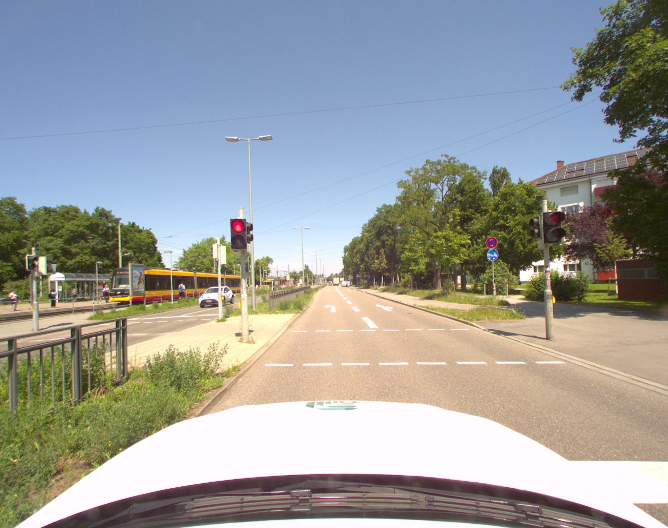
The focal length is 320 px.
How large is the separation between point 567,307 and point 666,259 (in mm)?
3626

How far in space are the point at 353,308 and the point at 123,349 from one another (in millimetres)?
14344

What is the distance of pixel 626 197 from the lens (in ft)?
41.6

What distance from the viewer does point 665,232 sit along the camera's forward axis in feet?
37.9

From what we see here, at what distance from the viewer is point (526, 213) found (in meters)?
29.3

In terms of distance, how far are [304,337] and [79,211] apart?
67628mm

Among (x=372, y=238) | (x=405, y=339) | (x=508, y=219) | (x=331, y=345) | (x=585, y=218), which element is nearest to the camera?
(x=331, y=345)

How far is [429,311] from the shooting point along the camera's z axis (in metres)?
15.1

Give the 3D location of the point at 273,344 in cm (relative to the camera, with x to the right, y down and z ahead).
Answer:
(-147, 195, 763)

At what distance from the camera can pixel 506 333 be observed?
872cm

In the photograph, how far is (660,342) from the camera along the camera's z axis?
670 centimetres

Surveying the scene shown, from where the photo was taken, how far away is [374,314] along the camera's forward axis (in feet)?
47.3

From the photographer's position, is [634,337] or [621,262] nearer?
[634,337]

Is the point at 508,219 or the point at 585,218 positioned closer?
the point at 508,219

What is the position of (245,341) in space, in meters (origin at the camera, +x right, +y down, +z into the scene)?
(-2.22, 1.90, 7.78)

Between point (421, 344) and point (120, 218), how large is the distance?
63.6 meters

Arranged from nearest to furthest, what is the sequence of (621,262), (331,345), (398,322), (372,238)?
(331,345) → (398,322) → (621,262) → (372,238)

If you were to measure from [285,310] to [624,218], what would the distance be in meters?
15.1

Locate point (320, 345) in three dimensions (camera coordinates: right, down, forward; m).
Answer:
(-0.34, 1.94, 7.52)

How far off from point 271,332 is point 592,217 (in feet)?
113

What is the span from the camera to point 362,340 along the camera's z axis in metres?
8.13

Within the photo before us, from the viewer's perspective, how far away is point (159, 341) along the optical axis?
795 cm

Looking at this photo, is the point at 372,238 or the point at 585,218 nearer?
the point at 585,218
